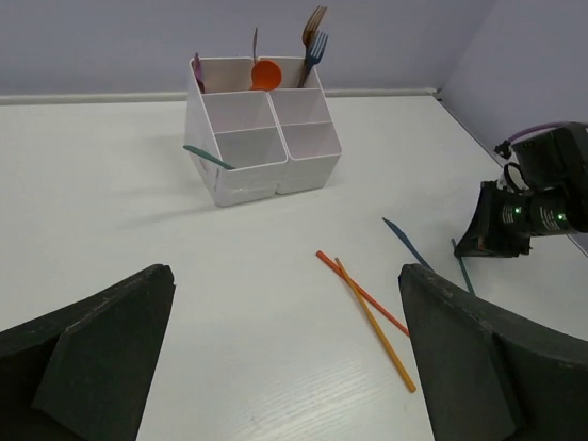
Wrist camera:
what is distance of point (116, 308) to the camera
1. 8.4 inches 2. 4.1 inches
2
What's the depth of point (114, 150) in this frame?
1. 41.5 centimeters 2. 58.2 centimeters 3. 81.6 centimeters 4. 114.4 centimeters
2
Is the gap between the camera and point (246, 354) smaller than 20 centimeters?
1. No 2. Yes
1
